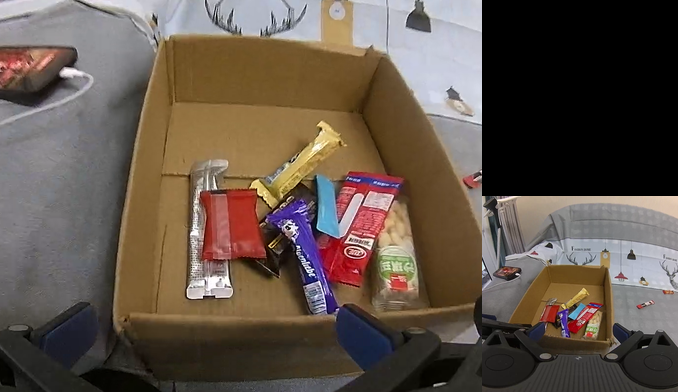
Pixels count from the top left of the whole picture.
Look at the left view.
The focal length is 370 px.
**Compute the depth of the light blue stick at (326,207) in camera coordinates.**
354 mm

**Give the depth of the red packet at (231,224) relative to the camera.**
338 mm

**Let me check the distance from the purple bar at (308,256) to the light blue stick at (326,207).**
68 mm

